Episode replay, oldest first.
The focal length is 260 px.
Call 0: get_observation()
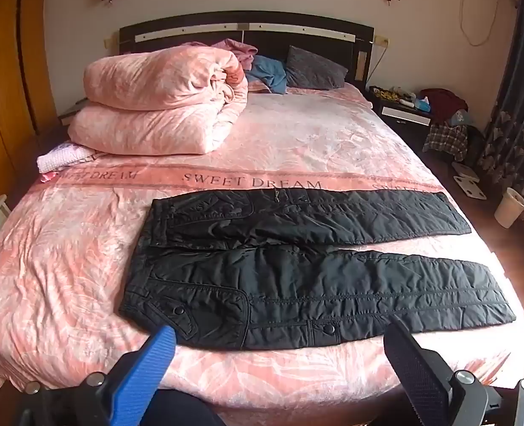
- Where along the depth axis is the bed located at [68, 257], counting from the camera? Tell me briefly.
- 51.2cm.
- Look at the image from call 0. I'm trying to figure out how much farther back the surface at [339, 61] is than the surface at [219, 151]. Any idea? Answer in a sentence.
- It's 80.2cm deeper.
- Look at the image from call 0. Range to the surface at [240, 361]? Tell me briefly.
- Estimated at 36.7cm.
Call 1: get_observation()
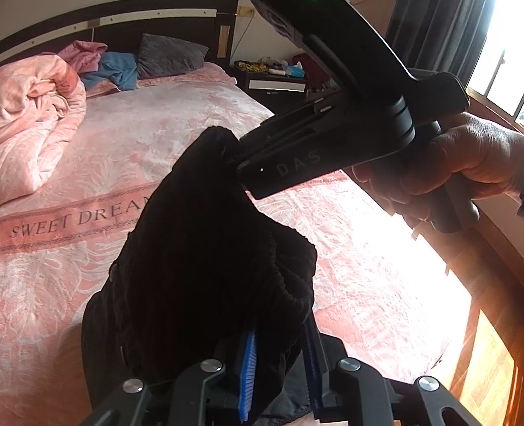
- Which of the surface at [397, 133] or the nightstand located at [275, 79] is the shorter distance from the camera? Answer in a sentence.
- The surface at [397, 133] is in front.
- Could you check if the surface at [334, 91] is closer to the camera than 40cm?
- Yes
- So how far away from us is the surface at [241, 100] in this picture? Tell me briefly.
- Somewhere near 116.0cm.
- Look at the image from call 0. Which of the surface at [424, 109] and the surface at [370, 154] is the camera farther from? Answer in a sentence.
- I think the surface at [424, 109].
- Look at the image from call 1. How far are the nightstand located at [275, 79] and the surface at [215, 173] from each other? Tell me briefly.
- Roughly 178.7cm in a straight line.
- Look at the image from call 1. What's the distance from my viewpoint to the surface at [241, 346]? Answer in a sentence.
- Its depth is about 8.9cm.
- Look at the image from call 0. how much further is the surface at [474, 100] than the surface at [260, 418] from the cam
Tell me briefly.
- by 138.2cm
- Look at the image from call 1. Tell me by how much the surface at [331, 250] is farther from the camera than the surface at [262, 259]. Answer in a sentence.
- The surface at [331, 250] sits 39.7cm further back.
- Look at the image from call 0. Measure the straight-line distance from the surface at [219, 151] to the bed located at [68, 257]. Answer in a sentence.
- I get 60.2cm.
